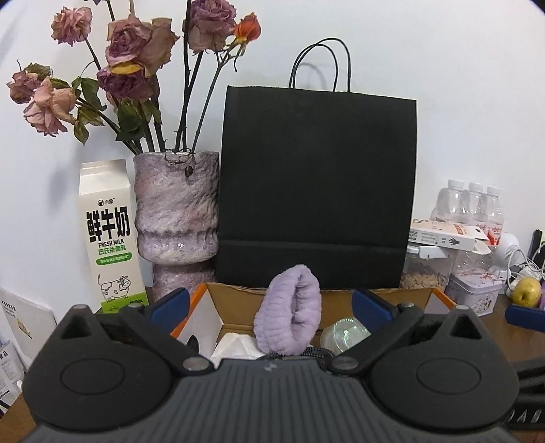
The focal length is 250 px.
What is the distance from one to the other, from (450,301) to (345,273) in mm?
152

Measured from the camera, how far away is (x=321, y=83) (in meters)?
0.372

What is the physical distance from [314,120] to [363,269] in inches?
7.93

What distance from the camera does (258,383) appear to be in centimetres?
5.2

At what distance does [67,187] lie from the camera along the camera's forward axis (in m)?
0.417

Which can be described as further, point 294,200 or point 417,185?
point 417,185

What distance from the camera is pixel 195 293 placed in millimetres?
289

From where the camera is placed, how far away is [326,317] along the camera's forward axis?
1.051 ft

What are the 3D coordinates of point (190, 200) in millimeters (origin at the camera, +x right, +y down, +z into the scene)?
(-100, -33, 304)

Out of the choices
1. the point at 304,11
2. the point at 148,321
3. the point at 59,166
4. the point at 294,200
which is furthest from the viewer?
the point at 59,166

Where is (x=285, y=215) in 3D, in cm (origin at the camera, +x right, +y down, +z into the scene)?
(1.7, -1.4, 31.3)

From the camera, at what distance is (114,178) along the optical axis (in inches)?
11.04

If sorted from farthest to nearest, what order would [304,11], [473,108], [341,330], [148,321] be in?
[473,108] > [304,11] > [341,330] > [148,321]

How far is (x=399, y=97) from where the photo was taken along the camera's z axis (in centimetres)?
36.9

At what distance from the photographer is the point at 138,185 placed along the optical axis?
0.296 meters

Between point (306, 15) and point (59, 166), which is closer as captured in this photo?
point (306, 15)

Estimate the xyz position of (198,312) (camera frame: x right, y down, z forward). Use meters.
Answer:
(-0.084, 0.099, 0.273)

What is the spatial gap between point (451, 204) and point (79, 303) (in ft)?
2.818

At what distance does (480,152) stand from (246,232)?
0.503 metres

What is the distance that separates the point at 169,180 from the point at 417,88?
17.61 inches

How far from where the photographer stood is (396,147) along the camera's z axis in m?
0.279

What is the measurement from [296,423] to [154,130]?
0.361 m
